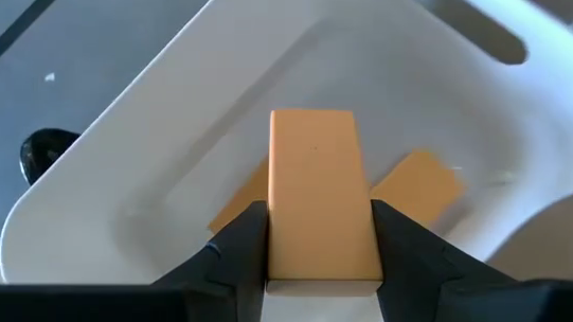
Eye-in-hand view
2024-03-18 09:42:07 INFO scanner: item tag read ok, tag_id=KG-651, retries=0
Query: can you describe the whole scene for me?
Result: a black gripper is holding a smooth orange block above a white bin. more orange shows inside the bin, partly hidden behind the held block. the bin sits on a grey surface, with something shiny and black off to the left.
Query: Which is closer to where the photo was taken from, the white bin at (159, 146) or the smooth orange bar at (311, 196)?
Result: smooth orange bar
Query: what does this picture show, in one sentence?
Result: it shows a black gripper holding an orange block over a white bin with more orange pieces showing inside it.
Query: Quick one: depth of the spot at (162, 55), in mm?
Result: 130
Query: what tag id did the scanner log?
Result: the tag id is KG-651
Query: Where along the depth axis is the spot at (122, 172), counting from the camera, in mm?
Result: 163
